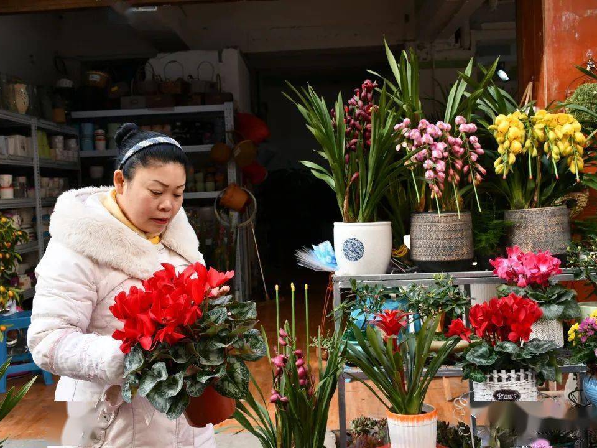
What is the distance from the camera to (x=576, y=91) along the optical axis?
9.40 ft

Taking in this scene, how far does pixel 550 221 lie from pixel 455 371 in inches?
24.1

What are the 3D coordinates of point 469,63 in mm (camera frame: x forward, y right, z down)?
(2332, 615, -578)

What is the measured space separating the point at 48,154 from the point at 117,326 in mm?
4970

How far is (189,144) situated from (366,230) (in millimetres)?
5014

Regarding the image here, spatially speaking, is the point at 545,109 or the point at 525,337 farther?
the point at 545,109

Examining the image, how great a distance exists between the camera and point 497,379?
170 centimetres

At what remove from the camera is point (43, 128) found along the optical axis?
602 centimetres

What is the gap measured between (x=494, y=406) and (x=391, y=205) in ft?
3.21

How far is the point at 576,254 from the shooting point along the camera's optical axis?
2.23 metres

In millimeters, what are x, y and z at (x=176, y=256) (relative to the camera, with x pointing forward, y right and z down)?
(1725, -327, 86)

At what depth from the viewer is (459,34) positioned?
25.6 ft

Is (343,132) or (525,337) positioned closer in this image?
(525,337)

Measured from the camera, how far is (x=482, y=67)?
2.42 m

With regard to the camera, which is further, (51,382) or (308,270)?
(308,270)

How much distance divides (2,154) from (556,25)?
3981mm

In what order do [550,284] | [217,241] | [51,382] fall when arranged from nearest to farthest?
[550,284]
[51,382]
[217,241]

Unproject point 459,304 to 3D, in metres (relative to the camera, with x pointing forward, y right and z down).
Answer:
(2.02, 0.50, 0.25)

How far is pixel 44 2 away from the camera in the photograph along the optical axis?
4757mm

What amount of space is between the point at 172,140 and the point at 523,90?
2.57 meters

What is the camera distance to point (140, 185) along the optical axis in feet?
5.04

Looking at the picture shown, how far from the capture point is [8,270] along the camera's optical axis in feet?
12.8

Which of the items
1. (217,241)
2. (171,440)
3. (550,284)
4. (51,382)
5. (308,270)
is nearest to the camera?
(171,440)
